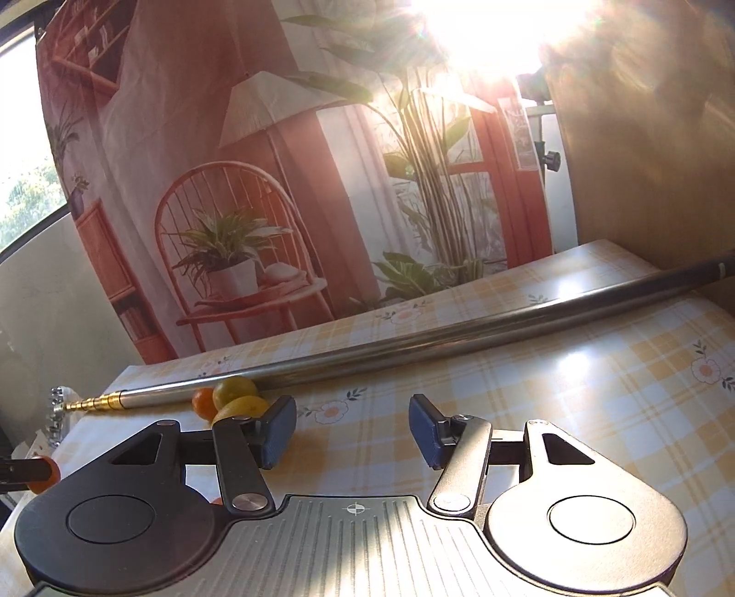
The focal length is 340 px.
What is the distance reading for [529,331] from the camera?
0.913ft

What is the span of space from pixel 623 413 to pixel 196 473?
13.85 inches

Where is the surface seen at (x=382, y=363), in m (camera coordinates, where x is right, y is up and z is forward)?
(0.028, -0.039, 0.319)

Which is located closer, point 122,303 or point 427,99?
point 427,99

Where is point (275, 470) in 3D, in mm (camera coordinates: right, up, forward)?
(-62, -121, 256)

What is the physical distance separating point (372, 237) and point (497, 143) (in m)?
0.32

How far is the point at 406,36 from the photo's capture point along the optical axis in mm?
466

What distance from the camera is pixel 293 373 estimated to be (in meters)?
0.34

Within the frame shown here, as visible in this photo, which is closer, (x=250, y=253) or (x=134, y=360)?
(x=250, y=253)

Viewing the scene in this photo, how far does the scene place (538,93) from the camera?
60.0 cm

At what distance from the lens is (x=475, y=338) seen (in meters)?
0.29

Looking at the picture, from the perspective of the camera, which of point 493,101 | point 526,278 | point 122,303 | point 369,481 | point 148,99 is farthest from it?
point 122,303

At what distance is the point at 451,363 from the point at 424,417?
19.6 cm

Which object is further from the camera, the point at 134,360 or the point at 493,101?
the point at 134,360

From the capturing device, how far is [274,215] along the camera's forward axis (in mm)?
703

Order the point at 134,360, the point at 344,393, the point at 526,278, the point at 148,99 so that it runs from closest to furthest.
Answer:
the point at 344,393 < the point at 526,278 < the point at 148,99 < the point at 134,360

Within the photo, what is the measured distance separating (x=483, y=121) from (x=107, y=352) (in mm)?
1449

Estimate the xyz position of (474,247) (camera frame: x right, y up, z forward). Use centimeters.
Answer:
(24.3, 14.6, 64.6)

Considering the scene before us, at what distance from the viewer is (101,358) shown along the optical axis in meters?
1.11

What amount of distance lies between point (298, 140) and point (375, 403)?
550 mm

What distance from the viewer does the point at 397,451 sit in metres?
0.23

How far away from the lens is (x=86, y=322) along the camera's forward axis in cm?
105.3

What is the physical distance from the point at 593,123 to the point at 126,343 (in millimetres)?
1532
